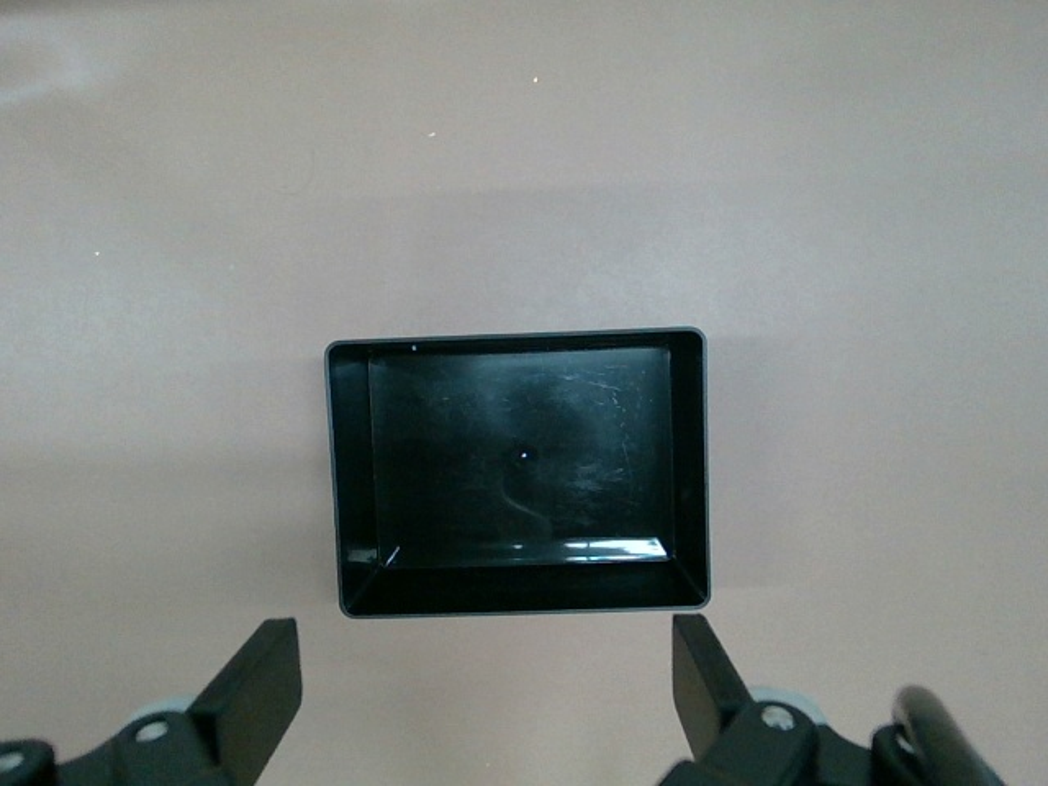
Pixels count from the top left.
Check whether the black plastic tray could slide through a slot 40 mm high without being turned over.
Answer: No
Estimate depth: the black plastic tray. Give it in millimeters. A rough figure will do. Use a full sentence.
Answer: Looking through the camera, the black plastic tray is about 632 mm away.
